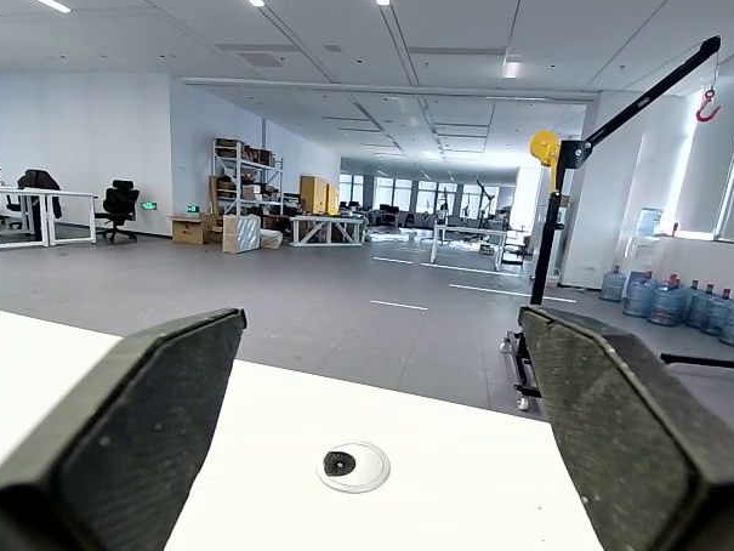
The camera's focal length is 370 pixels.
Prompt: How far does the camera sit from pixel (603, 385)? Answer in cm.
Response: The distance from the camera to pixel (603, 385) is 6.5 cm.

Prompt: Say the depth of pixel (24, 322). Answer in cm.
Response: The distance from the camera to pixel (24, 322) is 52.5 cm.

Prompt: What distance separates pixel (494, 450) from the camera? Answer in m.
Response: Looking through the camera, pixel (494, 450) is about 0.322 m away.

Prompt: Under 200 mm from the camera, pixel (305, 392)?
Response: Nope

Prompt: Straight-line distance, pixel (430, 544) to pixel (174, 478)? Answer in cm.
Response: Going straight from pixel (430, 544) to pixel (174, 478) covers 22.0 cm.

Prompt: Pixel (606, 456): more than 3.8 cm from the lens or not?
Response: Yep

